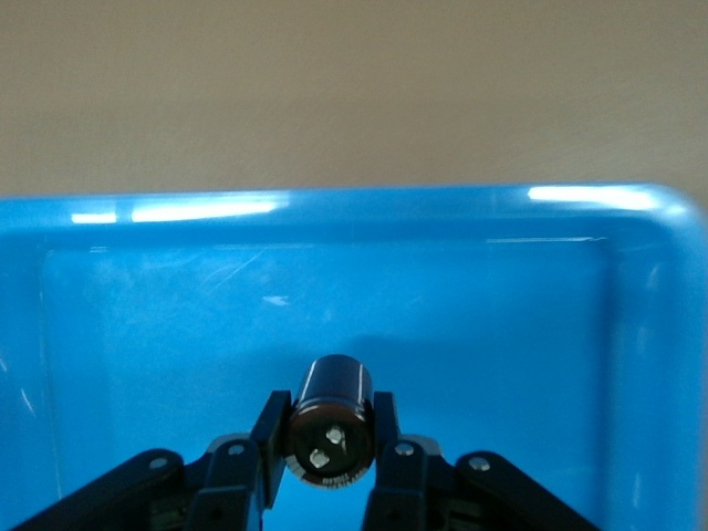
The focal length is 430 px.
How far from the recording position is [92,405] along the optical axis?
21.3 centimetres

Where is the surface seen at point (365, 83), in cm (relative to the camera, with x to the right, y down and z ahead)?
(0.4, -8.7, 19.9)

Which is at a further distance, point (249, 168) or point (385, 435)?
point (249, 168)

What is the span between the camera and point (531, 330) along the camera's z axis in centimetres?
21.3

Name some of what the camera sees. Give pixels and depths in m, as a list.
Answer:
- capacitor (332, 427): 0.133 m

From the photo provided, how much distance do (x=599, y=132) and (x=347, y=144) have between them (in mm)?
120

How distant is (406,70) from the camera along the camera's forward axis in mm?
198

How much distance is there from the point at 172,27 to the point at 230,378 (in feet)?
0.552

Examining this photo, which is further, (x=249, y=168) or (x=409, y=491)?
(x=249, y=168)

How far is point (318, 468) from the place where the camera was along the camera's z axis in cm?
13.3

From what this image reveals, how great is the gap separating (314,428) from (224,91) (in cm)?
15.6

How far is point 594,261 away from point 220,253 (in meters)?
0.182

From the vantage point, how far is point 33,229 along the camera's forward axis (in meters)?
0.182

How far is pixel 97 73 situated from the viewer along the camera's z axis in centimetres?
19.7

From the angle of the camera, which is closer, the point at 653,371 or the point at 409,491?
the point at 409,491

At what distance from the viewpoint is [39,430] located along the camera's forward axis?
0.681 feet

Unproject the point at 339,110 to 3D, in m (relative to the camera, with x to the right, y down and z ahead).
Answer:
(-0.009, -0.075, 0.200)

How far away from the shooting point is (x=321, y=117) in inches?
7.88
